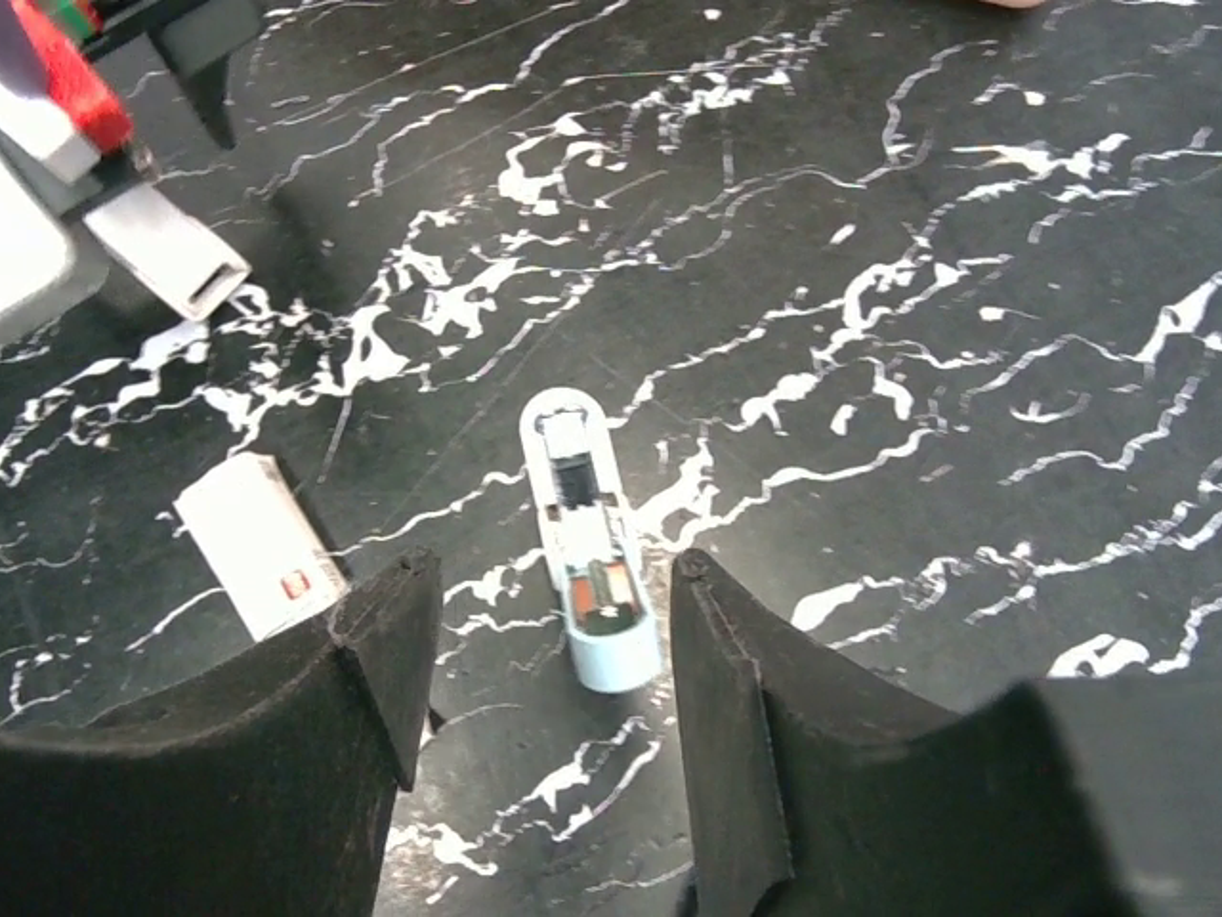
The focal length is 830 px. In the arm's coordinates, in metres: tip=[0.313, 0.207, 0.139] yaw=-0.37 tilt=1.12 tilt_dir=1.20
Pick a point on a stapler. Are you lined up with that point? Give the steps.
Stapler: at (589, 564)
Where the gripper would land if lowered straight down: (566, 615)
Offset right in the image ≈ 0.007 m
Offset up in the image ≈ 0.013 m
Image right, in the arm's axes = (cos(yaw), sin(yaw)) = (cos(-0.37), sin(-0.37)) = (0.932, -0.362)
Image up, in the arm's axes = (-sin(yaw), cos(yaw)) = (0.362, 0.932)
Move = offset right · image right + offset up · image up = 0.007 · (0.932, -0.362) + 0.013 · (0.362, 0.932) = (0.011, 0.010) m
Goal = tip + move = (0.313, 0.207) + (0.011, 0.010) = (0.324, 0.217) m
Length of the move = √(0.011² + 0.010²) = 0.015 m
Lined up (within 0.02 m)? 0.015 < 0.02, so yes
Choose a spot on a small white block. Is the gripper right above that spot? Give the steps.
Small white block: at (262, 545)
Where the gripper would land if lowered straight down: (566, 615)
Offset right in the image ≈ -0.093 m
Offset up in the image ≈ 0.020 m
Image right, in the arm's axes = (cos(yaw), sin(yaw)) = (cos(-0.37), sin(-0.37)) = (0.932, -0.362)
Image up, in the arm's axes = (-sin(yaw), cos(yaw)) = (0.362, 0.932)
Move = offset right · image right + offset up · image up = -0.093 · (0.932, -0.362) + 0.020 · (0.362, 0.932) = (-0.079, 0.052) m
Goal = tip + move = (0.313, 0.207) + (-0.079, 0.052) = (0.234, 0.259) m
Length of the move = √((-0.079)² + 0.052²) = 0.095 m
Lined up (within 0.02 m)? 0.095 ≥ 0.02, so no
